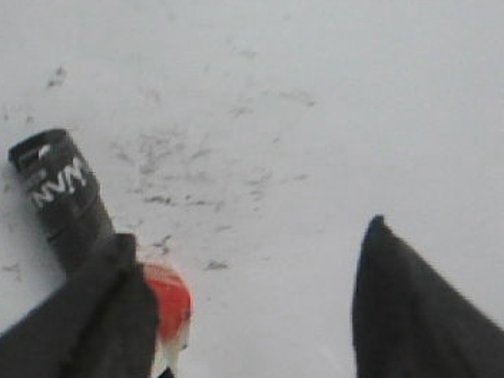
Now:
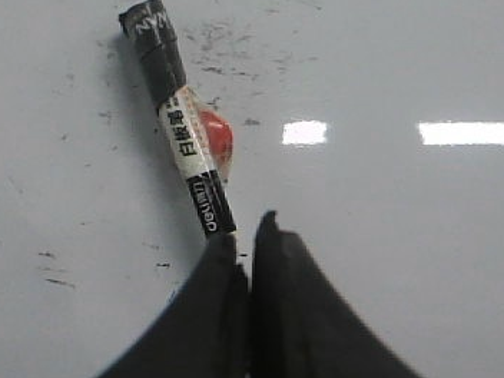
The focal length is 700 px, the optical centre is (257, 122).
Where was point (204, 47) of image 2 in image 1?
[143, 170]
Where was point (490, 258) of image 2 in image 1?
out of view
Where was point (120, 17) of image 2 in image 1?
[12, 155]
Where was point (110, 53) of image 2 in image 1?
[8, 186]
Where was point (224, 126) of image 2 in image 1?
[178, 286]
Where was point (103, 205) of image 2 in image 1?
out of view
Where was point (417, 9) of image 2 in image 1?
[455, 99]
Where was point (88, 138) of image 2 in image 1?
out of view
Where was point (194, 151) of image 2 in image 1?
hidden
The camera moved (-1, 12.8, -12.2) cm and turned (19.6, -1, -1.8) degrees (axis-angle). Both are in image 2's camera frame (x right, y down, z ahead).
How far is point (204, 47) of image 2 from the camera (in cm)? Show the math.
Match in image 1: (143, 170)
Lens distortion: small
Without the rotation = (143, 170) rotated by (-19.6, 1, 1.8) degrees = (141, 422)
Shift in y = 422 - 47 = 375 px
Pixels from centre = 422 - 122 = 300 px
Depth = (focal length * move down - pixels from centre * move ahead) / shift = (700 * 12.8 - 300 * (-12.2)) / 375 = (8960 - (-3660)) / 375 = 12620 / 375 = 33.7 cm
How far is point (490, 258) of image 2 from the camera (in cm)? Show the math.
Match in image 1: out of view, so can't triangulate
Depth by eye ~ 33.0 cm
